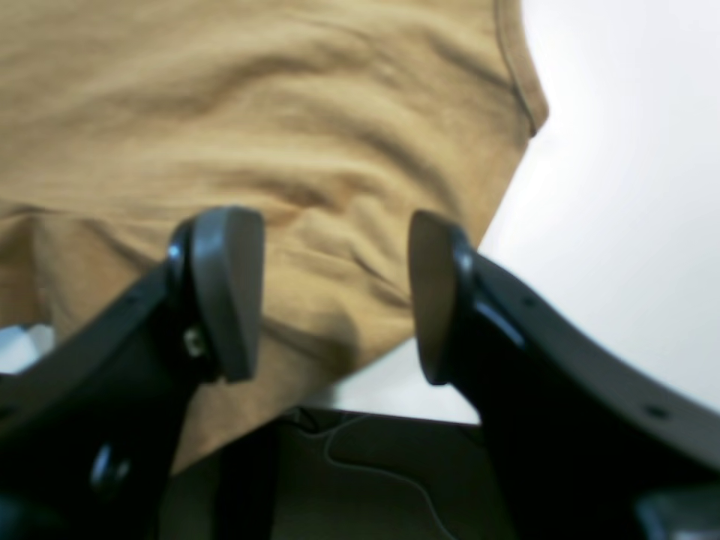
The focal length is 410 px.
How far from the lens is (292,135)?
0.170m

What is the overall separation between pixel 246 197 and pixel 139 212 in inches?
1.67

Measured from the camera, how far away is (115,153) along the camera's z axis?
16.2 cm

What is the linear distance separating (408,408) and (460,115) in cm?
12.2

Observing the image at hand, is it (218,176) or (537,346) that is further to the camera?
(218,176)

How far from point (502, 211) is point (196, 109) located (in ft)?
0.439

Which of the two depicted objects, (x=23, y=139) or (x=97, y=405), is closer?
(x=97, y=405)

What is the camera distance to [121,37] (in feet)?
0.549

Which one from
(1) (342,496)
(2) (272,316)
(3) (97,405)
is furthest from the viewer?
(1) (342,496)

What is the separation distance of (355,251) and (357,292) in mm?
16

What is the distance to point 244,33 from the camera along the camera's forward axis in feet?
0.561

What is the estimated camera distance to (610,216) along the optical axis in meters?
0.178

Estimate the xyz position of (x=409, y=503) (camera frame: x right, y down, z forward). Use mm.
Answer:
(103, 496, 878)

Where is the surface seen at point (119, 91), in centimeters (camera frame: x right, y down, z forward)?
(-10.0, -7.5, 16.5)

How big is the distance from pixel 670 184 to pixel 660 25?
7.3 cm

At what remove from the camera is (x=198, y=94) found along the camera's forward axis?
6.59 inches

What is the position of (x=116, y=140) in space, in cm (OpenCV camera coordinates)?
(-10.0, -5.3, 16.3)

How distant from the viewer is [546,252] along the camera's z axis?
6.87 inches

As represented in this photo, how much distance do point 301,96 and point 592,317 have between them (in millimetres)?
150

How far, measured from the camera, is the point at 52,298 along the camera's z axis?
15.2 centimetres

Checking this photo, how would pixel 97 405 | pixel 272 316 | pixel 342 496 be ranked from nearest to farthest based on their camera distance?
1. pixel 97 405
2. pixel 272 316
3. pixel 342 496

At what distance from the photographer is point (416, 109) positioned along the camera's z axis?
17.4 centimetres

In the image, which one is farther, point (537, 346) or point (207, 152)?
point (207, 152)
